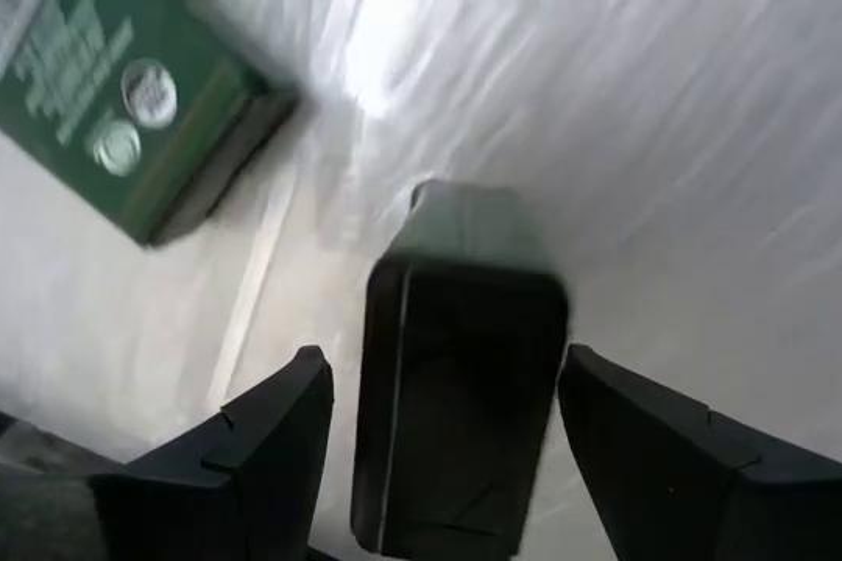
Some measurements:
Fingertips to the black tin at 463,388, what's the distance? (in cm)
about 1.9 centimeters
